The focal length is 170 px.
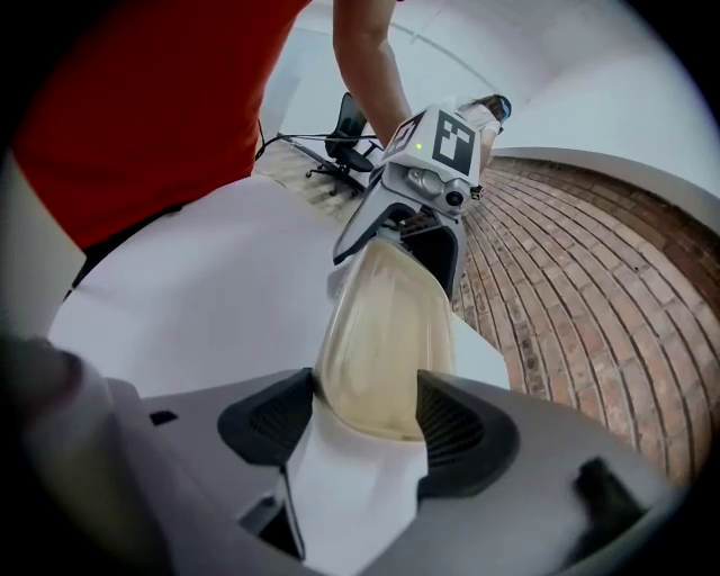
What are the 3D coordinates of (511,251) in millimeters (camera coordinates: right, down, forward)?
(677, -173, 626)

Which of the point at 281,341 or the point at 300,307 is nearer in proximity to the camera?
the point at 281,341

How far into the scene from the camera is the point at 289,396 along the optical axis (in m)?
0.067

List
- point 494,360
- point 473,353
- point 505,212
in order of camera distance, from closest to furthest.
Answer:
point 473,353
point 494,360
point 505,212

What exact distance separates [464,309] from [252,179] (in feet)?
2.767

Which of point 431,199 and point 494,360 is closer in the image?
point 431,199

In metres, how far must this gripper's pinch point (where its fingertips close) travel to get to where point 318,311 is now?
0.070

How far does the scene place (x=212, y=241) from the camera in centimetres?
13.0

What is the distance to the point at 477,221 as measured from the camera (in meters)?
1.043

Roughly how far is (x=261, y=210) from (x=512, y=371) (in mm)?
673

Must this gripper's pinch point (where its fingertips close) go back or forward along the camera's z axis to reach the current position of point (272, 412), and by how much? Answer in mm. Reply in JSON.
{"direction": "back", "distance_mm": 52}

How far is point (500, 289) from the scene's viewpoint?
0.586 meters

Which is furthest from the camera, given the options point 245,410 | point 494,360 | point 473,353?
point 494,360

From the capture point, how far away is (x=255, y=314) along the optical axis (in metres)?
0.126

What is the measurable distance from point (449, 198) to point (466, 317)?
66.6cm

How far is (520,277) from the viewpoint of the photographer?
0.520 metres

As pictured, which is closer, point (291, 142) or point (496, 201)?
point (496, 201)

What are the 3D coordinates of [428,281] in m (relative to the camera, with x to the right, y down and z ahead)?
(0.075, -0.009, 0.190)

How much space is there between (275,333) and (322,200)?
1.921 metres

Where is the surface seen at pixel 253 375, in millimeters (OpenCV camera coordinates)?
(-80, 63, 104)

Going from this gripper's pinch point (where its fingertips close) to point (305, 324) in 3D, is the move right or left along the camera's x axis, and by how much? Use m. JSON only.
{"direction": "left", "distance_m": 0.044}

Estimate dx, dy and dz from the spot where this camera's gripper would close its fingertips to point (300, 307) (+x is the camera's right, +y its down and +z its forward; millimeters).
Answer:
(-50, -36, 44)

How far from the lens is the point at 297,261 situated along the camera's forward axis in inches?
6.74

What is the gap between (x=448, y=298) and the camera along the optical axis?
19.3 cm

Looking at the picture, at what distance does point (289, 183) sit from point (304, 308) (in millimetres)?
2015

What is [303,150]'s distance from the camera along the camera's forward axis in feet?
6.948

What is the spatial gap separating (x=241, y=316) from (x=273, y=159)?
2569mm
